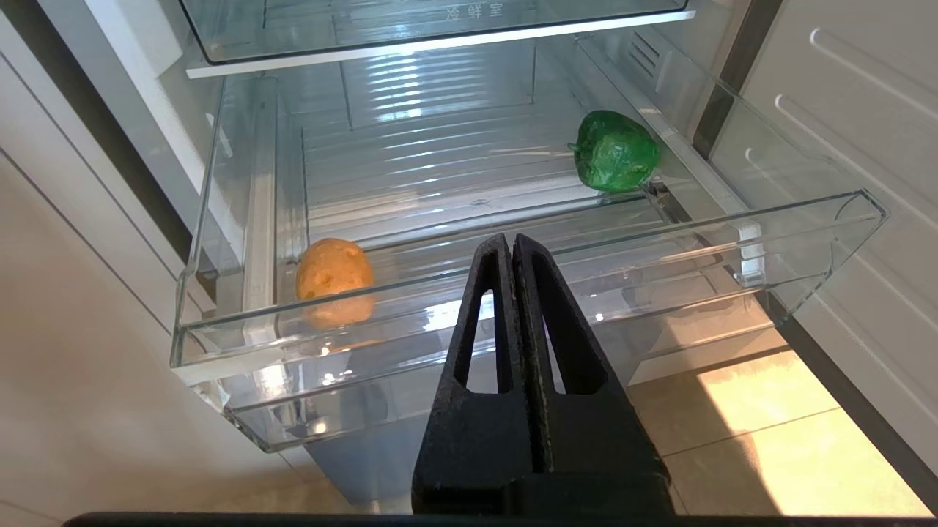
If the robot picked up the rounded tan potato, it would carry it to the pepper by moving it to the right in the frame.
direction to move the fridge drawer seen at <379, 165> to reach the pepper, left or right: right
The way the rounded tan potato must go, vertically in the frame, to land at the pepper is up.
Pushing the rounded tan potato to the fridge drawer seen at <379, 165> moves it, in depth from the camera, farther
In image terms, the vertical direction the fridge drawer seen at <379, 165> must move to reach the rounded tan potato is down.
